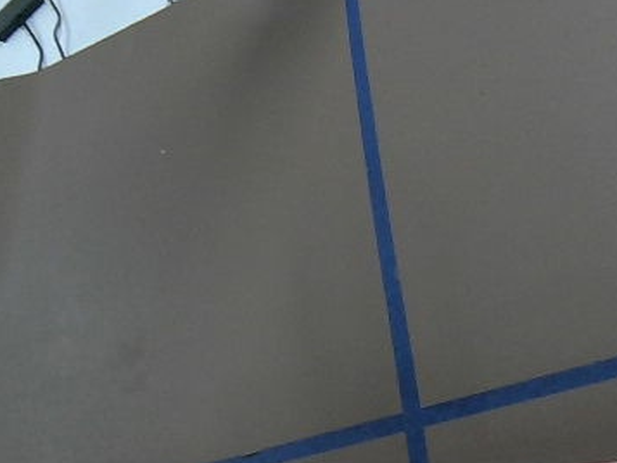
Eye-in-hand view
Input: Guess how far pixel <403, 396> is from the lens. Use a full sentence.
Output: The z-distance from the camera to pixel <403, 396> is 398mm.
Input: What distance is pixel <489, 268> from the camera at? Use a full sentence.
Output: The depth of pixel <489, 268> is 408mm.
Input: How far does the camera sit from pixel <443, 135>? Use a full sentence.
Output: The z-distance from the camera to pixel <443, 135> is 457mm.
Input: How far away does pixel <47, 213> sit from the point where this was shot? Use a full sentence.
Output: From the lens, pixel <47, 213> is about 564mm away.
Input: Please report the distance between the lens and pixel <381, 341>. Use a full sentence.
Output: The distance from the camera to pixel <381, 341> comes out to 417mm.
